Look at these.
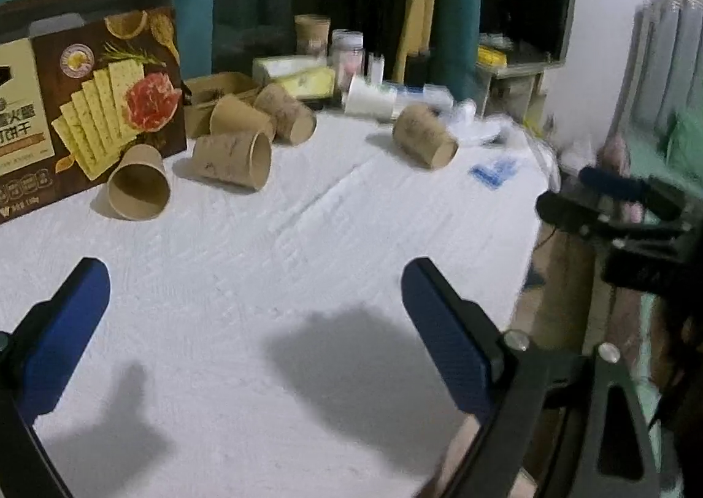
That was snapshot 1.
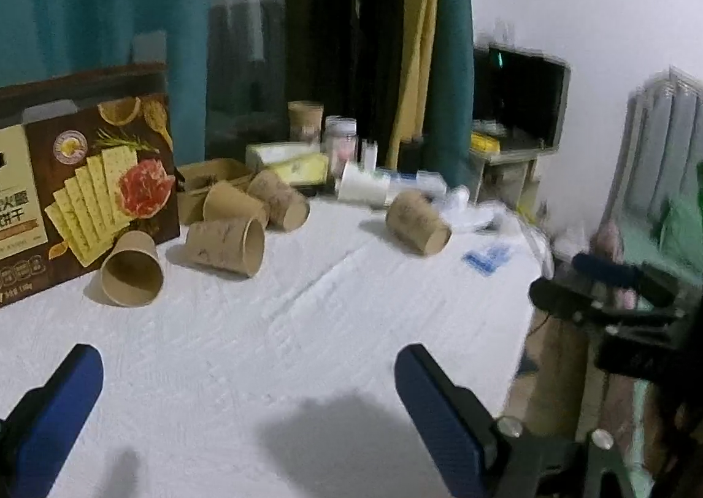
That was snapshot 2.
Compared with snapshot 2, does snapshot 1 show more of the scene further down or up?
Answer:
down
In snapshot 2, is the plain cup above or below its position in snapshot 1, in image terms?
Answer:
below
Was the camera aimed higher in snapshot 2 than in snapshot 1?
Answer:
yes
